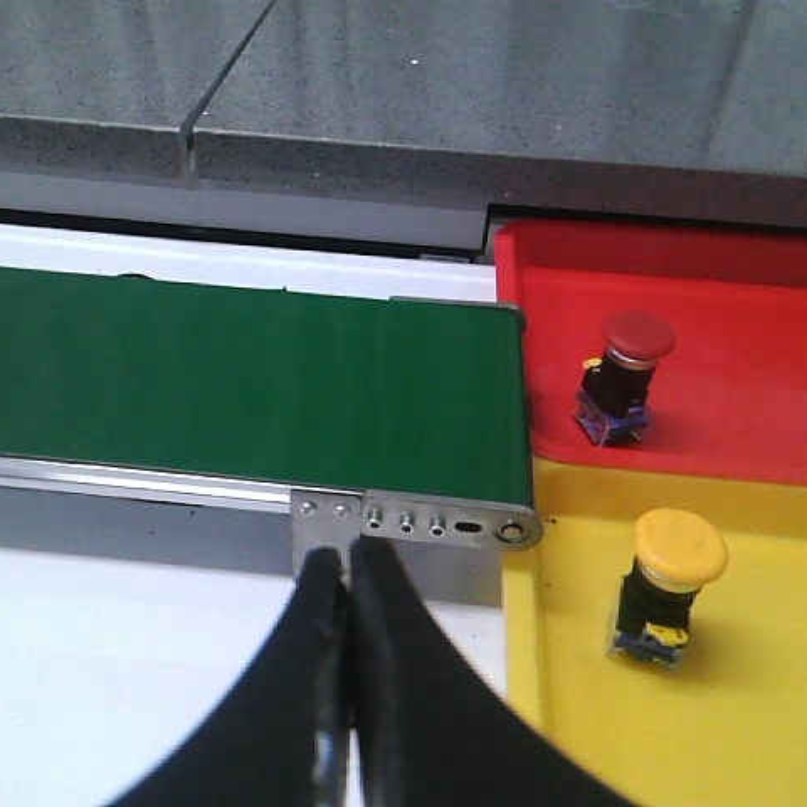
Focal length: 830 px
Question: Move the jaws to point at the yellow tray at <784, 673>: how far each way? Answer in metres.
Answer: 0.198 to the right, 0.187 down

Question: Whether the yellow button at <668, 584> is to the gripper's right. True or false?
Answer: True

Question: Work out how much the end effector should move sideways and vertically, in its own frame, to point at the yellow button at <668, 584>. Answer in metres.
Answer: 0.129 to the right, 0.125 down

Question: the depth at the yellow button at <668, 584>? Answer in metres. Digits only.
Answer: 0.341

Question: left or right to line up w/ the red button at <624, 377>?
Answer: right

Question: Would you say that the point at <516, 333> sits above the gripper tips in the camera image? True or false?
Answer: True

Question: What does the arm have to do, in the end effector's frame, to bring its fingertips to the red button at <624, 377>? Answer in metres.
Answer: 0.149 to the right, 0.085 down, 0.329 forward

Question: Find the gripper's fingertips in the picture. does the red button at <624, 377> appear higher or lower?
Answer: Higher

